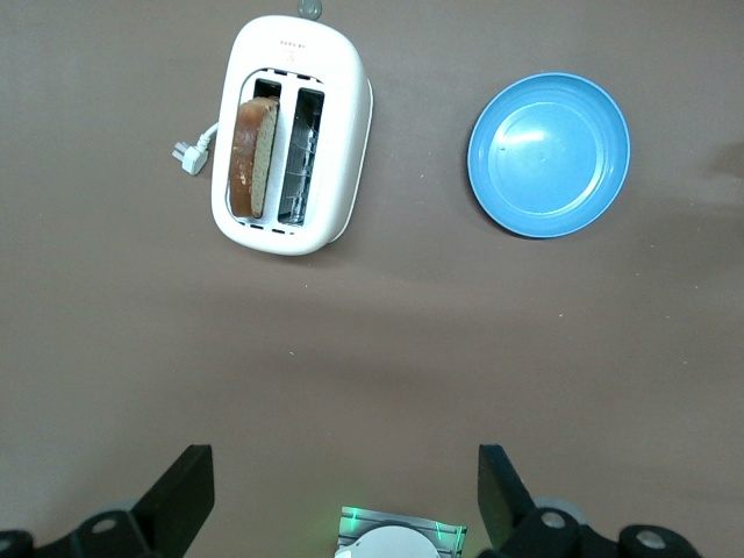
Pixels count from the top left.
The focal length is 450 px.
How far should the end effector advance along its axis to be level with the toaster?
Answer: 10.6 inches
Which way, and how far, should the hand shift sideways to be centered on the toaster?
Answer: 2.4 inches left
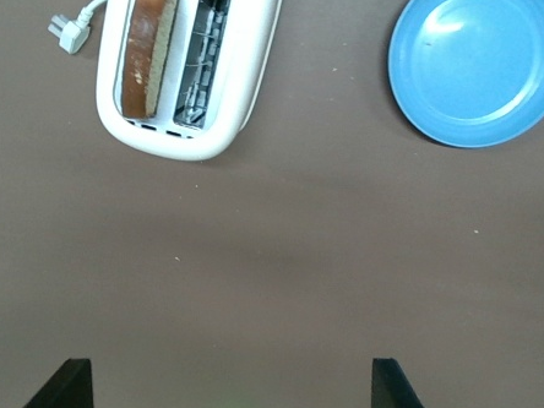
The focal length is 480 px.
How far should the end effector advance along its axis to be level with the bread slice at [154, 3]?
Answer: 6.9 inches
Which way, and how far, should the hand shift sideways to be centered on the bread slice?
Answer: 2.5 inches left
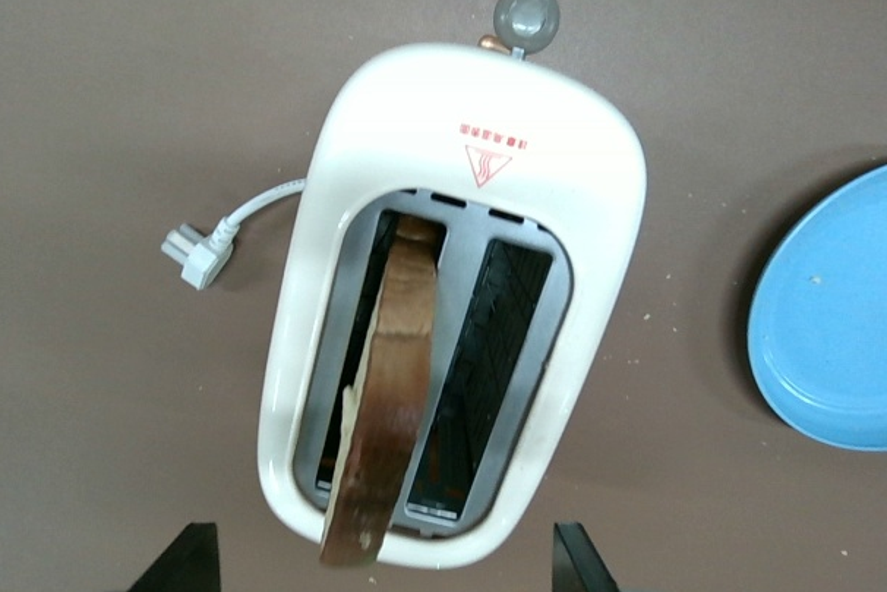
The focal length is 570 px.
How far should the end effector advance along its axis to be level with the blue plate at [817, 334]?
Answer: 8.6 inches
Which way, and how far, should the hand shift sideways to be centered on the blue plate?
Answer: 10.8 inches right
